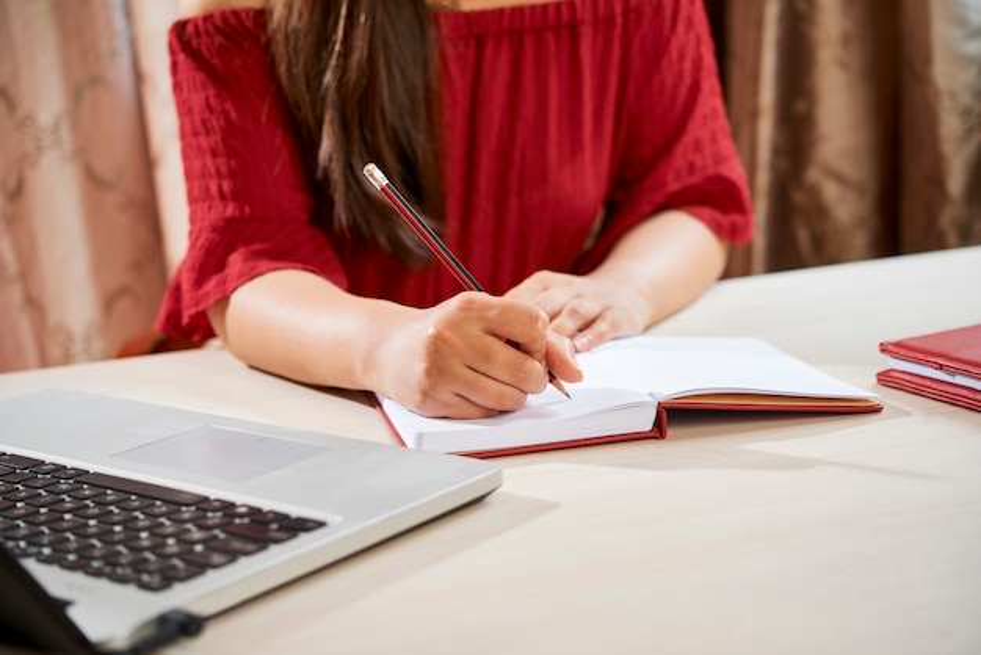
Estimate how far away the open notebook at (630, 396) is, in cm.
75.3
